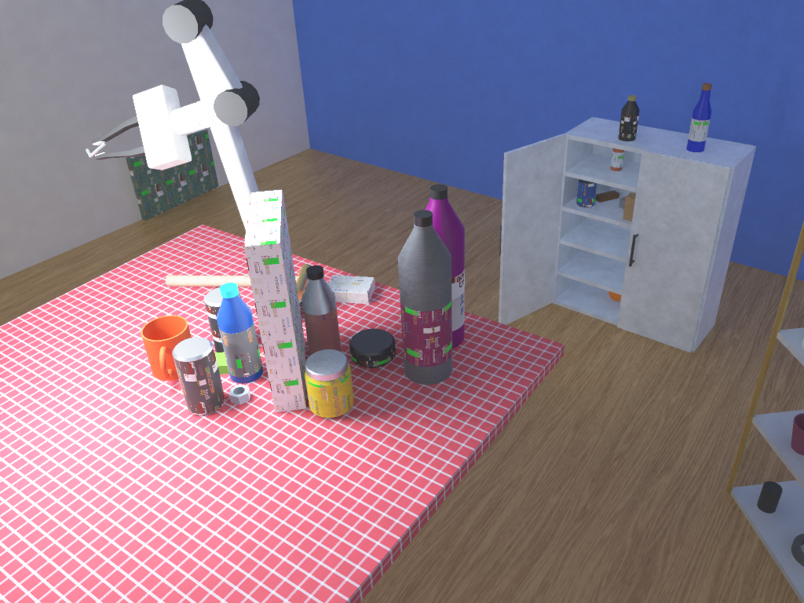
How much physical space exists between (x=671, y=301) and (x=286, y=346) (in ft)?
6.592

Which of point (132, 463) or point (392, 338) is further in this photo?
point (392, 338)

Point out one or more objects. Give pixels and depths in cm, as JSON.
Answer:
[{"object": "jar", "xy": [329, 383], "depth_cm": 113.7}, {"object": "bottle", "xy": [320, 312], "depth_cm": 124.0}]

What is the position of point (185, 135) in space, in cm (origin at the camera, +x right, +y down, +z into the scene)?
(-38.3, -29.4, 124.7)

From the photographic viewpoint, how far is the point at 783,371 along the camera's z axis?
2.647 meters

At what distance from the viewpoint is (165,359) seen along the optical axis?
122.9 centimetres

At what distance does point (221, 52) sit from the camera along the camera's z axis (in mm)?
1150

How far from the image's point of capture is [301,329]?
1317 mm

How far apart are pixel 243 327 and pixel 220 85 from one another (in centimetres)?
40.4

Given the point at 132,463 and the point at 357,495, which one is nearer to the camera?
the point at 357,495

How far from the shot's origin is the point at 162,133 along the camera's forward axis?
3.986 ft

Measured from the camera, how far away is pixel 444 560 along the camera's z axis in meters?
2.010

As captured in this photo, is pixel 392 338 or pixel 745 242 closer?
pixel 392 338

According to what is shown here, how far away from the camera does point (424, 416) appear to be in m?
1.173

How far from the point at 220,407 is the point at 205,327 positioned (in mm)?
271

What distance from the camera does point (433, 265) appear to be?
1.119m

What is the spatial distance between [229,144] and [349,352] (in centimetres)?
43.5

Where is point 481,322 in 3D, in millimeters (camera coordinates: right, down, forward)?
(159, 41, 1399)
